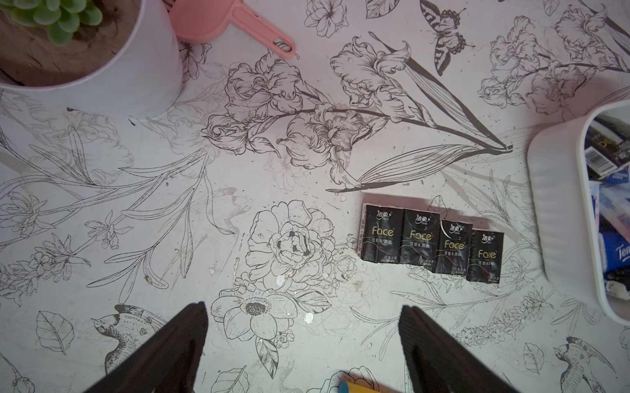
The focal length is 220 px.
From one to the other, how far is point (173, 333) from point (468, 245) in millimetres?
315

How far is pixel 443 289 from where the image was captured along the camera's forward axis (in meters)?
0.293

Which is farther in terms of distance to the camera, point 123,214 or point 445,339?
point 123,214

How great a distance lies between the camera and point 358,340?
0.908ft

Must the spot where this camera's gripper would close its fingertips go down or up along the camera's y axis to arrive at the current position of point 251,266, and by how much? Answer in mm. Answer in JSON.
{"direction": "down", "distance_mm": 29}

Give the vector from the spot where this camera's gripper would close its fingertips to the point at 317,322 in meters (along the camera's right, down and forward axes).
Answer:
(0.014, 0.097, 0.174)

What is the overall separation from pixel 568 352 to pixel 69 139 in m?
0.689

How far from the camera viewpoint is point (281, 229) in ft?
0.861

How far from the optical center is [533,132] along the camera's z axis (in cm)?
31.0

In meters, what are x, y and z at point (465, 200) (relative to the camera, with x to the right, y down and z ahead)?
(0.212, 0.010, 0.296)

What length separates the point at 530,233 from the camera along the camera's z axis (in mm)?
310

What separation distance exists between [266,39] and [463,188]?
0.304 metres

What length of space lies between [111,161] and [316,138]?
0.742 feet

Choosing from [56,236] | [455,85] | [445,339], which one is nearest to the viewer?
[445,339]

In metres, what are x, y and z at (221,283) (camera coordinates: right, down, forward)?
(-0.097, 0.097, 0.254)

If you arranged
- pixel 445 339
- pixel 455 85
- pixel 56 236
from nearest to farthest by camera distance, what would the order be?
pixel 445 339 → pixel 56 236 → pixel 455 85

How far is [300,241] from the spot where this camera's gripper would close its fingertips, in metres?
0.171

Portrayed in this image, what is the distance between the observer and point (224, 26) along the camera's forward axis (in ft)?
0.819

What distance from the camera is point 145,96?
18.9cm

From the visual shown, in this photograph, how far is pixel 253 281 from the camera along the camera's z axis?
0.848ft

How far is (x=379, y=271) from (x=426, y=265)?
55mm

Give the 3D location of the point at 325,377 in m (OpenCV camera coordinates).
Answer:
(0.024, 0.213, 0.271)

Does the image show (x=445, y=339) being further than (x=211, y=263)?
No

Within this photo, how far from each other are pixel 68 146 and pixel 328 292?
324 millimetres

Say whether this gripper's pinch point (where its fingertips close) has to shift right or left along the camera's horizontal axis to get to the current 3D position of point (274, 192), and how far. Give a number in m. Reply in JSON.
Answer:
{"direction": "left", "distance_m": 0.038}

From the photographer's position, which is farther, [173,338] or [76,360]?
[76,360]

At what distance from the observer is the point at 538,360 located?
31.3 centimetres
